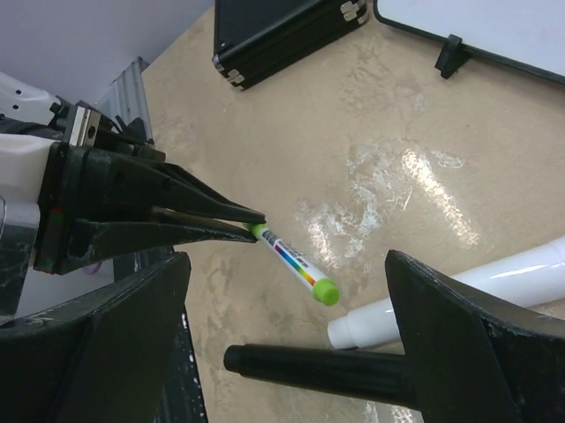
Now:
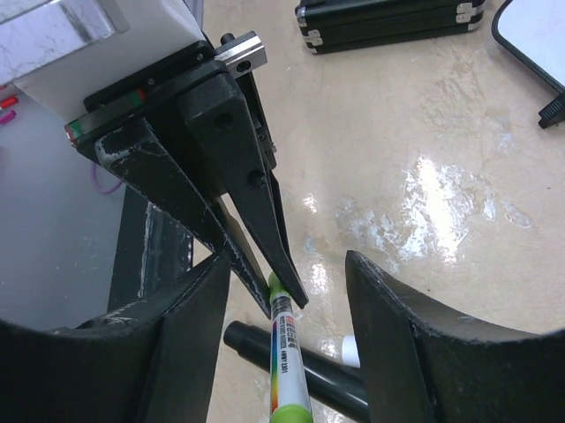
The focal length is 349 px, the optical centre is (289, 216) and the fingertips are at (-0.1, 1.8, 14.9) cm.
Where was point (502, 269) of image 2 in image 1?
[452, 210]
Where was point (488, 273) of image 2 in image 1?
[440, 219]
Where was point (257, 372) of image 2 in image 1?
[266, 388]
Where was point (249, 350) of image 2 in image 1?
[249, 366]
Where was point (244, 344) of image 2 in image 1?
[244, 360]
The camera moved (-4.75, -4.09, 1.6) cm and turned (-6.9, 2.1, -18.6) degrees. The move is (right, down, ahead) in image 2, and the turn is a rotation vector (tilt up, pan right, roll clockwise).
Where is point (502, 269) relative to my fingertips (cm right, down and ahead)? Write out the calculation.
Same point in image 1: (452, 210)
Lens distortion: small
Without the rotation = (452, 210) rotated by (6.9, -2.1, 18.6) degrees = (437, 219)
Parallax in x = 437 - 502 = -65 px
Pixels from centre = 437 - 289 = 148 px
Depth = (focal length * move right - pixels from centre * move ahead) / parallax = (349 * (-4.75) - 148 * 1.6) / (-65) = (-1657.75 - 236.8) / (-65) = -1894.55 / (-65) = 29.1 cm
Right of the camera: about 18.0 cm
Down from the camera: about 4.4 cm
Offset = (right, down, depth) - fingertips = (18.0, 4.4, 29.1) - (-0.1, 1.8, 14.9) = (18.1, 2.6, 14.2) cm
Between the fingers? no
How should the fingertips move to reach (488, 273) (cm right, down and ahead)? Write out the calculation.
Same point in image 1: (440, 219)
Lens distortion: small
Without the rotation = (440, 219) rotated by (6.9, -2.1, 18.6) degrees = (423, 223)
Parallax in x = 423 - 488 = -65 px
Pixels from centre = 423 - 289 = 134 px
Depth = (focal length * move right - pixels from centre * move ahead) / parallax = (349 * (-4.75) - 134 * 1.6) / (-65) = (-1657.75 - 214.4) / (-65) = -1872.15 / (-65) = 28.8 cm
Right of the camera: about 16.7 cm
Down from the camera: about 4.7 cm
Offset = (right, down, depth) - fingertips = (16.7, 4.7, 28.8) - (-0.1, 1.8, 14.9) = (16.8, 2.9, 13.9) cm
Between the fingers? no
